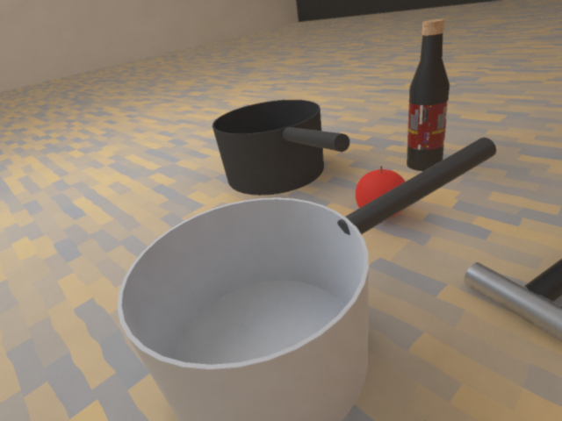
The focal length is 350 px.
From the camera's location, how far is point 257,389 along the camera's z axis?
216mm

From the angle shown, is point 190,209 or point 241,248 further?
point 190,209

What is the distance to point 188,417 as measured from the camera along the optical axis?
0.256m

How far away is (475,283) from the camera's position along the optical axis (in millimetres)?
359

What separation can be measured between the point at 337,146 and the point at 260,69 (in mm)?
1542

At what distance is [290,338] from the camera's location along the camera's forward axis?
348 millimetres

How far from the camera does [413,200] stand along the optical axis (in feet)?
1.067

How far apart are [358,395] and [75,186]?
2.496 feet

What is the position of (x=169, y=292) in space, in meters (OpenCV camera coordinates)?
(-0.112, 0.082, 0.350)

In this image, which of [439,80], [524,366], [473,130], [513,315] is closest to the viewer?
[524,366]

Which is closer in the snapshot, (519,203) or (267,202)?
(267,202)

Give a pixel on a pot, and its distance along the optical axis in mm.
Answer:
[265, 303], 394 mm

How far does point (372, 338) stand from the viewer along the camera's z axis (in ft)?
1.113

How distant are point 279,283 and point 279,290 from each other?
0.039ft

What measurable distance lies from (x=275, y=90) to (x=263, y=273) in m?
1.057

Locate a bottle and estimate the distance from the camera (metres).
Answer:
[428,101], 0.551 metres

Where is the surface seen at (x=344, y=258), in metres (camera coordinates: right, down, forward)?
(0.062, 0.046, 0.340)

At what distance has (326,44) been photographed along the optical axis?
228.4 cm

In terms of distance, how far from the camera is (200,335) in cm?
36.9
